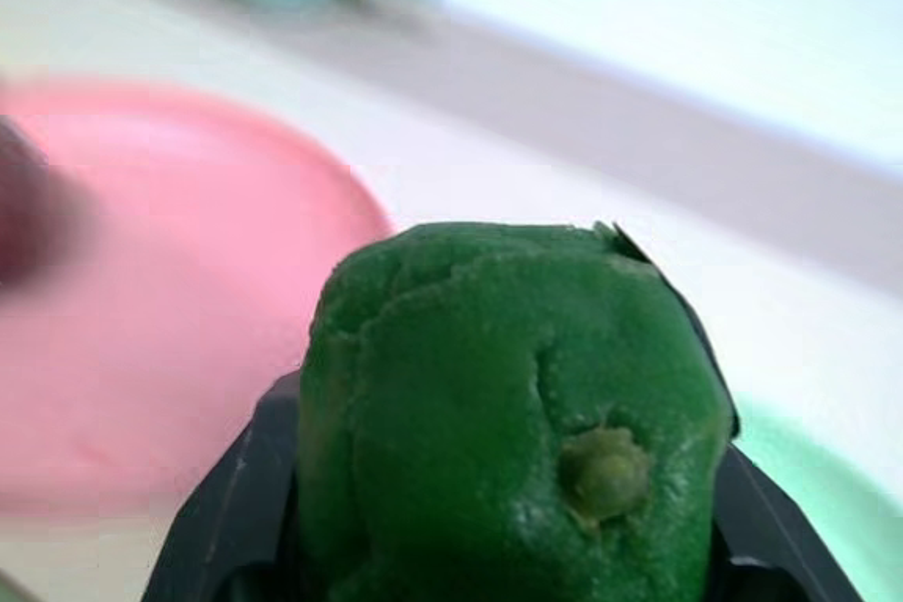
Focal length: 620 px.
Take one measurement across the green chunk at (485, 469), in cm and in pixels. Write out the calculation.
Actual size ≈ 4.2 cm
Edges: (299, 469), (718, 469)
Apparent size = 718 − 299 = 419 px
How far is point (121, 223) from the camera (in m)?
0.224
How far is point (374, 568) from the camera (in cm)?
5.8
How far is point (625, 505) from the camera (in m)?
0.055
